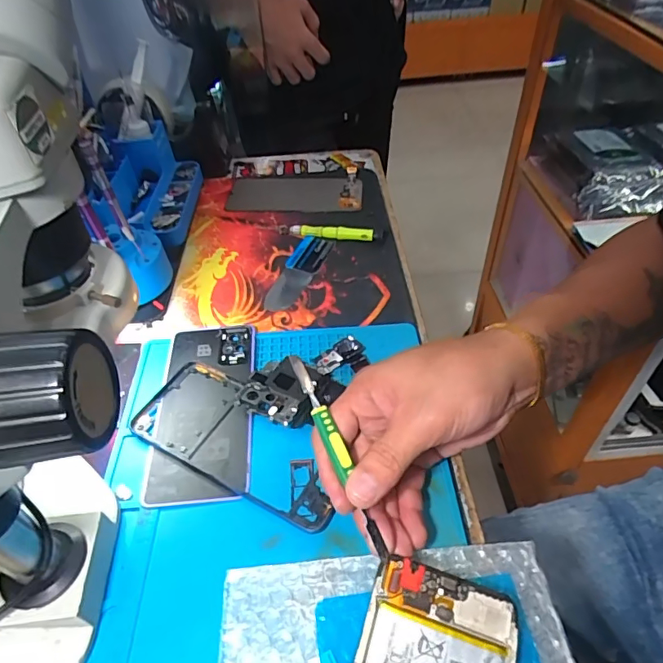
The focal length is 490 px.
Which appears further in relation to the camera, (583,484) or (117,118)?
(583,484)

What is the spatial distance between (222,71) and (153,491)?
75.8 centimetres

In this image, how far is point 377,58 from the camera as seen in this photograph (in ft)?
2.807

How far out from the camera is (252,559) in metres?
0.293

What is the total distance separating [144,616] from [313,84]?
661mm

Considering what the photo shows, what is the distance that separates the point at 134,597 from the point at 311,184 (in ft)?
1.495

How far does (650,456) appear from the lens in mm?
755

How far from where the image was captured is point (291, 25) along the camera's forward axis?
62.4cm

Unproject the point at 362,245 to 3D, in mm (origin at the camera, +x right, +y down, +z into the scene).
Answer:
(31, -87, 497)

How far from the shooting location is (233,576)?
0.280m

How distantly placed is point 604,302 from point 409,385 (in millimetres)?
156

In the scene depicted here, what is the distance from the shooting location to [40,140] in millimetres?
225

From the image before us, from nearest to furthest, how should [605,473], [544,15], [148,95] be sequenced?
[148,95], [544,15], [605,473]

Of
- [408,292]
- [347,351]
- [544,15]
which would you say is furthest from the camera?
[544,15]

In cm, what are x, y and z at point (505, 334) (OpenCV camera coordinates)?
(10.1, 0.2, 28.6)

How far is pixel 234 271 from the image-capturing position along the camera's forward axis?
0.483 metres

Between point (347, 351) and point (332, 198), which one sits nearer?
point (347, 351)

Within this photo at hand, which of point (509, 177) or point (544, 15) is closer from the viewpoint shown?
point (544, 15)

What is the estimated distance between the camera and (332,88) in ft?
2.357

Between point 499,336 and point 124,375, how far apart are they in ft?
0.939

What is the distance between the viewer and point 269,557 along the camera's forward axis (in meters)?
0.292

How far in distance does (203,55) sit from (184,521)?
0.697m

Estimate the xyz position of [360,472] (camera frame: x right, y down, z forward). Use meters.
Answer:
(0.015, 0.075, 0.261)
